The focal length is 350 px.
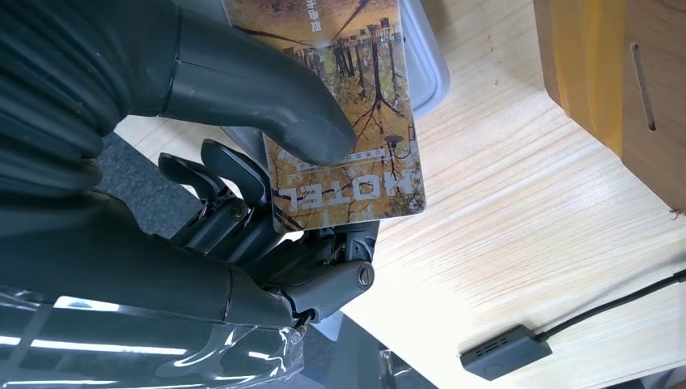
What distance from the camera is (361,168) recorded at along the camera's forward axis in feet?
0.414

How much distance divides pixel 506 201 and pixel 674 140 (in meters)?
0.125

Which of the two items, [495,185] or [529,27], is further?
[495,185]

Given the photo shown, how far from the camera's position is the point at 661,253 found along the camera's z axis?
270mm

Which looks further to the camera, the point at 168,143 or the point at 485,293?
the point at 485,293

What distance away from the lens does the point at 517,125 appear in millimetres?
183

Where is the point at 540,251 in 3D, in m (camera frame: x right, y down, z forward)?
(0.145, 0.038, 0.253)

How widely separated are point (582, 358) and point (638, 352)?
0.221 ft

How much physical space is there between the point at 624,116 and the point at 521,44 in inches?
2.41

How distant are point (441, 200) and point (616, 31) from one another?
123 millimetres

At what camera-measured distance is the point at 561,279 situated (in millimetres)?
279

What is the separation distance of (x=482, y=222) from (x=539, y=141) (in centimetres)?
6.2

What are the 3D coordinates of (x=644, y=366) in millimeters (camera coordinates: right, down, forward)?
(365, 203, 418)

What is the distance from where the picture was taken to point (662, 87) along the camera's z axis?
9.1cm

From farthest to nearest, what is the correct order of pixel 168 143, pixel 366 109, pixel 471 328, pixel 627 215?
pixel 471 328, pixel 627 215, pixel 168 143, pixel 366 109

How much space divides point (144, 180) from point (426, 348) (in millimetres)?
871

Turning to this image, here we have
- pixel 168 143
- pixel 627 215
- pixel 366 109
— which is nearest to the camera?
pixel 366 109

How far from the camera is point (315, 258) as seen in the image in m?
0.139

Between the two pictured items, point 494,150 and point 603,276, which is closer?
point 494,150

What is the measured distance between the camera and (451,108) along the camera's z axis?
173 mm

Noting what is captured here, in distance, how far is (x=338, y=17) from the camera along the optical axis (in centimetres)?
11.5

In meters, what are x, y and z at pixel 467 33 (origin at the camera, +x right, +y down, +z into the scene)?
(0.054, -0.072, 0.150)

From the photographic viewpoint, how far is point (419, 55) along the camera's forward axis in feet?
0.411
